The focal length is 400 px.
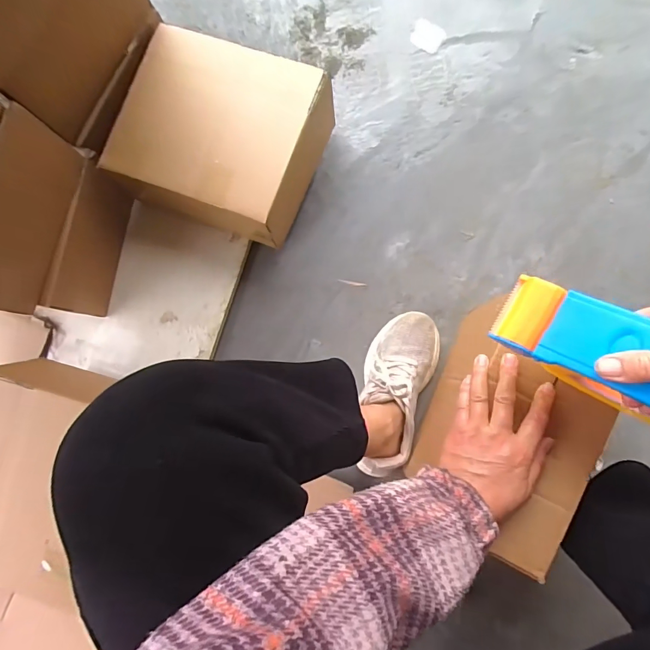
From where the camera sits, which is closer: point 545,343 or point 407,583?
point 407,583

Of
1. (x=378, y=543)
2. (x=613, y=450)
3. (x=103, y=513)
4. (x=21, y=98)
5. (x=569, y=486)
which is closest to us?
(x=103, y=513)

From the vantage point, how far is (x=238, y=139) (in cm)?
57.3

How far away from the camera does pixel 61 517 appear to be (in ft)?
0.81

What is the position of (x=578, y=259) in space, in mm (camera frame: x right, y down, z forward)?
(399, -103, 634)

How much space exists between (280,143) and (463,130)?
32.1 cm

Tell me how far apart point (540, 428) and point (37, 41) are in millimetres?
712

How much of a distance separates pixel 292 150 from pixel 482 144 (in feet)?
1.08

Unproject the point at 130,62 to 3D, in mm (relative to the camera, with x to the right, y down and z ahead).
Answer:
(-287, -387, 593)

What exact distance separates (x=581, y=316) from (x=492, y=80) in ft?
1.79

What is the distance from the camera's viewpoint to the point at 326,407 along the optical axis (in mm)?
408

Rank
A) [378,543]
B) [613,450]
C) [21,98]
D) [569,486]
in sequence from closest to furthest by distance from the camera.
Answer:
[378,543] < [569,486] < [21,98] < [613,450]

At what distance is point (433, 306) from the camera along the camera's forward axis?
25.60 inches

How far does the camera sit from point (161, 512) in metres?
0.29

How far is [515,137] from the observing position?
66.0cm

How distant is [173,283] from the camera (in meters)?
0.68

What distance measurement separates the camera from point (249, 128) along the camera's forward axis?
0.57 metres

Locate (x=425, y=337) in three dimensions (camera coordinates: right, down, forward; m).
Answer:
(0.150, 0.018, 0.600)

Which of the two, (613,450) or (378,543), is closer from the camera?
(378,543)

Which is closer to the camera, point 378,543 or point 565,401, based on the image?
point 378,543

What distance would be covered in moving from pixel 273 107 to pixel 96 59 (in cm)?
25.2

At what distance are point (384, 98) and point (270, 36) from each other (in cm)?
24.2

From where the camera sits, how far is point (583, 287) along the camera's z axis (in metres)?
0.62
